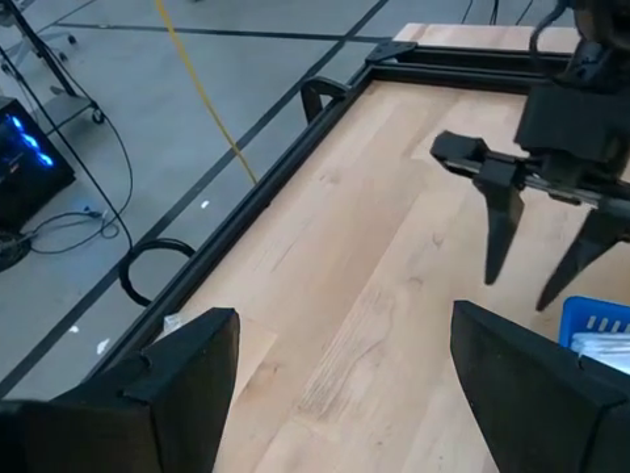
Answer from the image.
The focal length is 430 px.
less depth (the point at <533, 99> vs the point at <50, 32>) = The point at <533, 99>
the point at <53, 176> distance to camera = 261.0 cm
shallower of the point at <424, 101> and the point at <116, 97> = The point at <424, 101>
